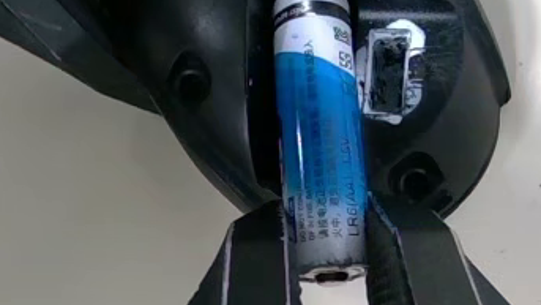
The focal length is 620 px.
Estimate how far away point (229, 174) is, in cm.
10.8
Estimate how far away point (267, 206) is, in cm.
9.3
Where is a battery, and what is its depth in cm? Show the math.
Location: (324, 192)
Edges: (281, 136), (359, 131)
Apparent span = √((359 - 281)² + (136 - 131)²) = 78 px
True span ≈ 1.2 cm
Depth = focal length · true span / apparent span = 620 · 1.2 / 78 = 9.5 cm
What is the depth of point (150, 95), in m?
0.119
